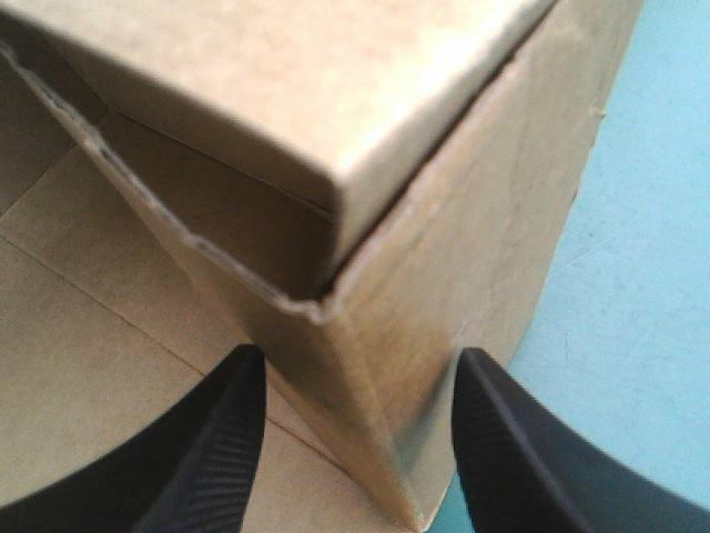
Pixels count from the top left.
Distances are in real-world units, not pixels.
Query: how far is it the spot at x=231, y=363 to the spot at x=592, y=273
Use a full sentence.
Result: The actual distance between the spot at x=231, y=363 and the spot at x=592, y=273 is close to 197 millimeters.
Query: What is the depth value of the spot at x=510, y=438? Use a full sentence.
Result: From where the picture was taken, the spot at x=510, y=438 is about 85 millimeters away.
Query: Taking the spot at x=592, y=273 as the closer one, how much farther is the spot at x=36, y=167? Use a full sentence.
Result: The depth gap between the spot at x=592, y=273 and the farther spot at x=36, y=167 is 58 millimeters.
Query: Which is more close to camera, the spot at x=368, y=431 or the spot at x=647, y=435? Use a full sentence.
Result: Between the spot at x=368, y=431 and the spot at x=647, y=435, the lens is nearest to the spot at x=368, y=431.
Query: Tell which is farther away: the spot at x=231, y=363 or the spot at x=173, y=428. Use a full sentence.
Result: Between the spot at x=231, y=363 and the spot at x=173, y=428, the object deeper in the scene is the spot at x=231, y=363.
